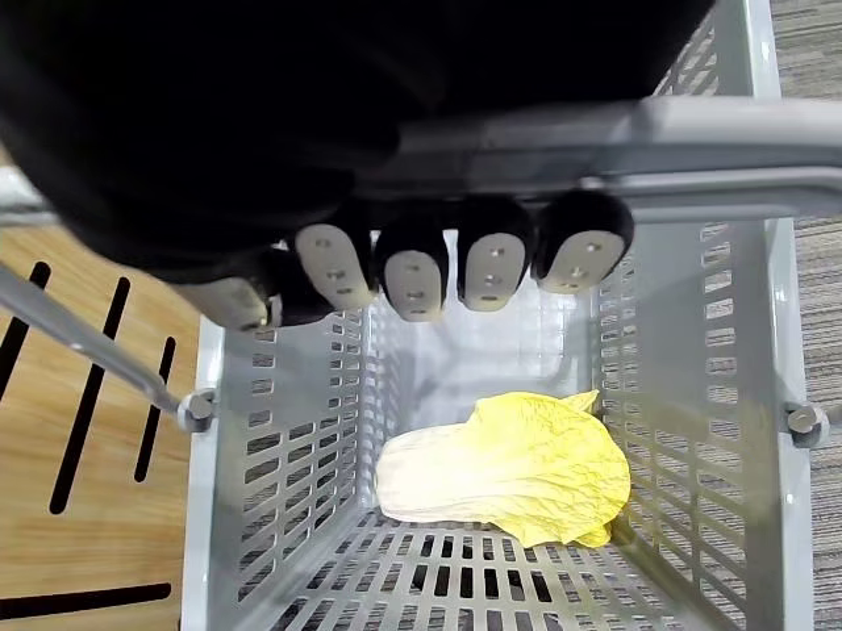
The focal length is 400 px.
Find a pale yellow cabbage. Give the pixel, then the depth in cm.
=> column 513, row 467, 30 cm
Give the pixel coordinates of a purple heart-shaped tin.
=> I can't spot any purple heart-shaped tin.
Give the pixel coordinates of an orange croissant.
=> This photo doesn't show any orange croissant.
